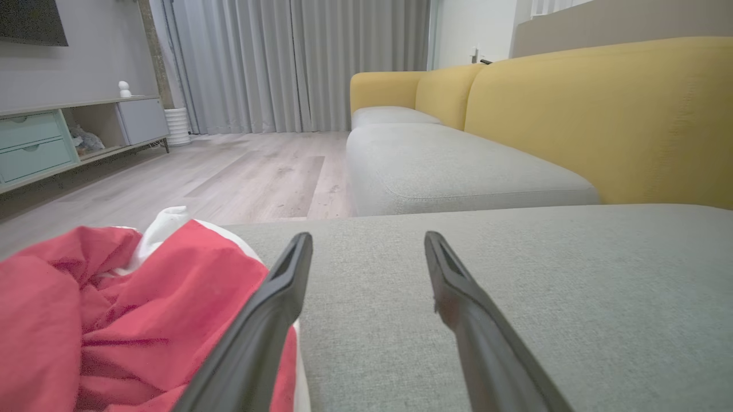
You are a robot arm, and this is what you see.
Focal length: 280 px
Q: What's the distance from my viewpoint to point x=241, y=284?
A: 7.0 inches
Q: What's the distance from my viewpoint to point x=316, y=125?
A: 138.5 inches
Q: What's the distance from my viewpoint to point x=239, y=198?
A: 58.8 inches
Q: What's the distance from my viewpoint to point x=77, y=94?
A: 76.4 inches
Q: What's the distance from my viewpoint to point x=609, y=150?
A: 27.3 inches
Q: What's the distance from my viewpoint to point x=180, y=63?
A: 123.0 inches
